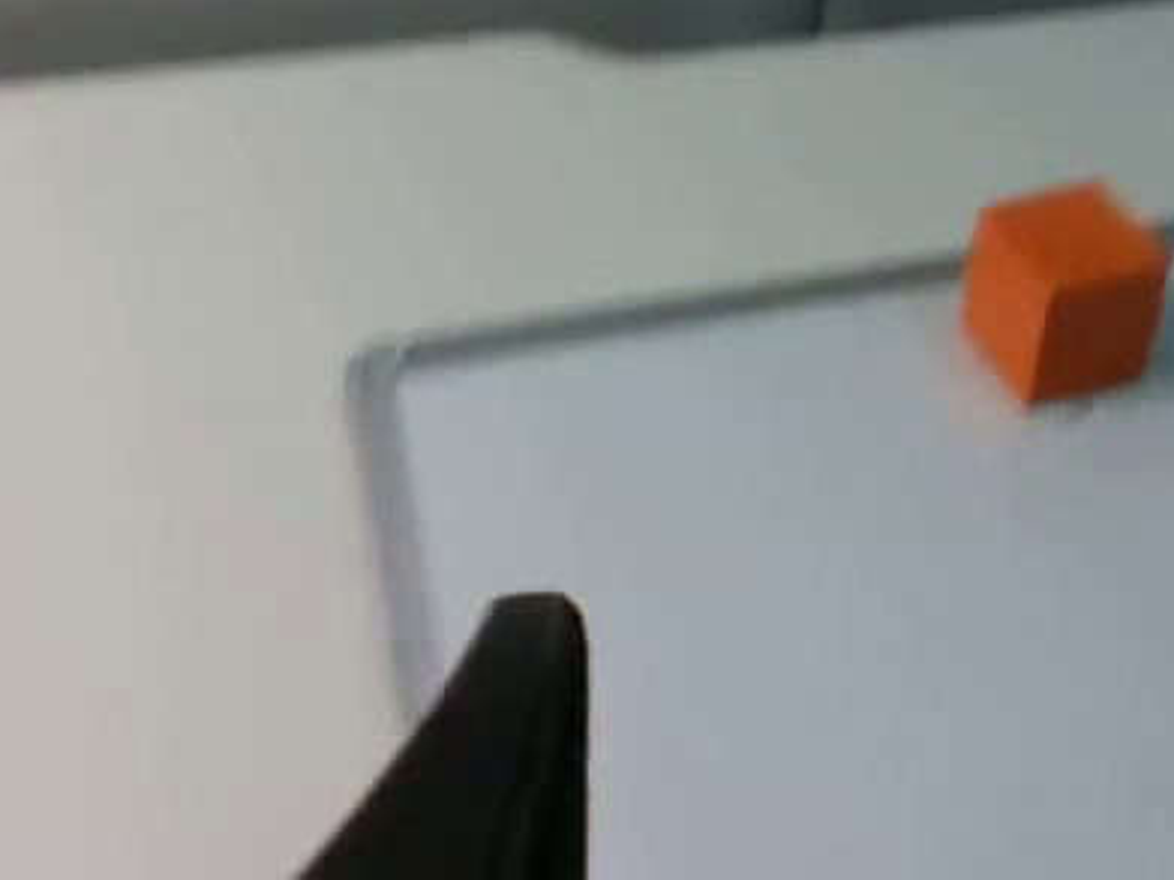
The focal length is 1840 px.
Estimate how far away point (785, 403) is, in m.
0.622
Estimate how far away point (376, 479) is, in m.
0.591
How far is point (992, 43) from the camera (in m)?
0.807
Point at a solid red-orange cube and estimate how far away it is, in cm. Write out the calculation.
Pixel: (1064, 292)
Opposite edges: (966, 315), (1170, 268)
Apparent span = sqrt((1170 - 966)^2 + (315 - 268)^2) = 209 px
Actual span: about 7.2 cm
Depth = focal length * actual span / apparent span = 1840 * 7.2 / 209 = 63.4 cm
